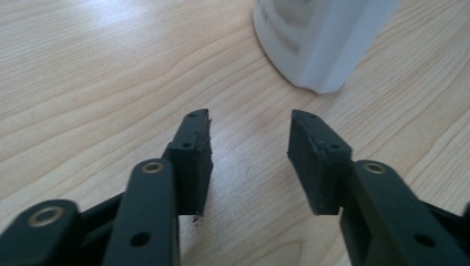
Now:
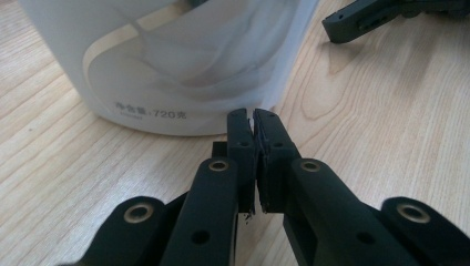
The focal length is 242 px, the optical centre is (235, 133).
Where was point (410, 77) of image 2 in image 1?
out of view
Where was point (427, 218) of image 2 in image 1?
on the gripper
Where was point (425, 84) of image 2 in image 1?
out of view
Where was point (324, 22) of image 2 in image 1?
out of view
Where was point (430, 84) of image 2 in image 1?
out of view
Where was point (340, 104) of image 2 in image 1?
out of view
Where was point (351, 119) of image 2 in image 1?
out of view
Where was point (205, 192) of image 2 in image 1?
on the gripper
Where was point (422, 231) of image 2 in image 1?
on the gripper
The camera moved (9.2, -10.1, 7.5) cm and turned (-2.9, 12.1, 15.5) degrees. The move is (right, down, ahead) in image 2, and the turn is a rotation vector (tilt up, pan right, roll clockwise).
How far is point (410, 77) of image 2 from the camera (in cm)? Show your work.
Match in image 1: out of view, so can't triangulate
Depth ≈ 17.0 cm
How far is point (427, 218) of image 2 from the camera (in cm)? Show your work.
Match in image 1: it moves with the camera, so can't triangulate
Depth ≈ 5.6 cm
